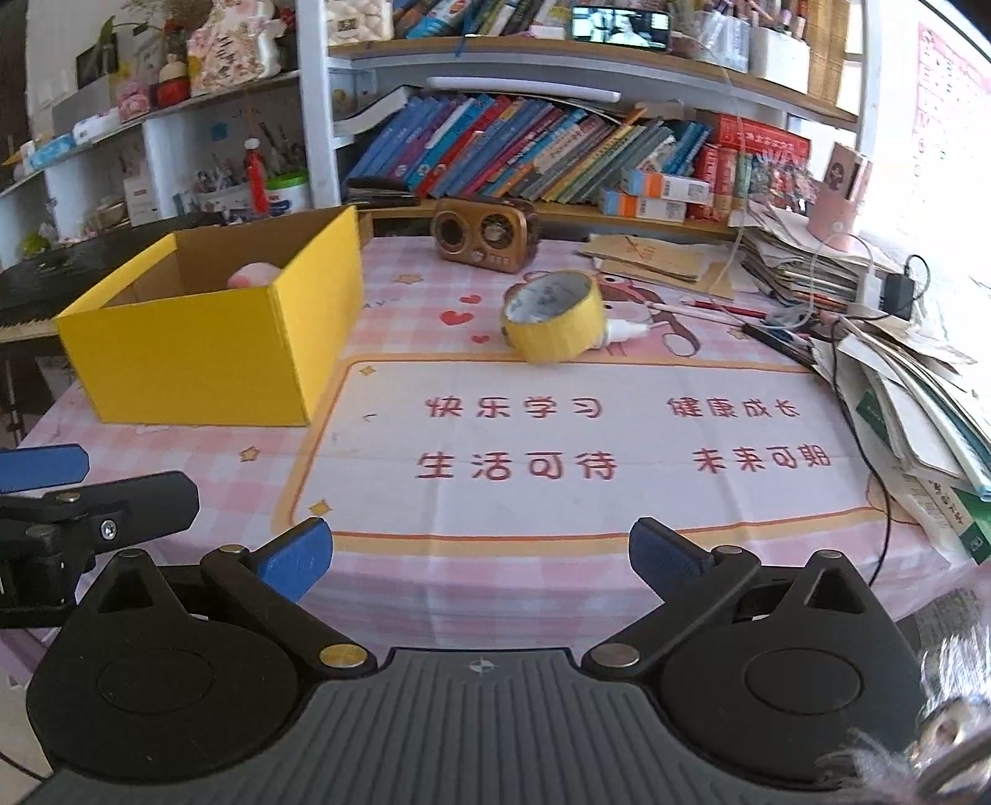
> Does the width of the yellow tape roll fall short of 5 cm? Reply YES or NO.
NO.
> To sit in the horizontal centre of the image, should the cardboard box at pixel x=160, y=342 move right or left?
Right.
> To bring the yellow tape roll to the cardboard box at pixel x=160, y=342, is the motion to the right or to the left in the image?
Left.
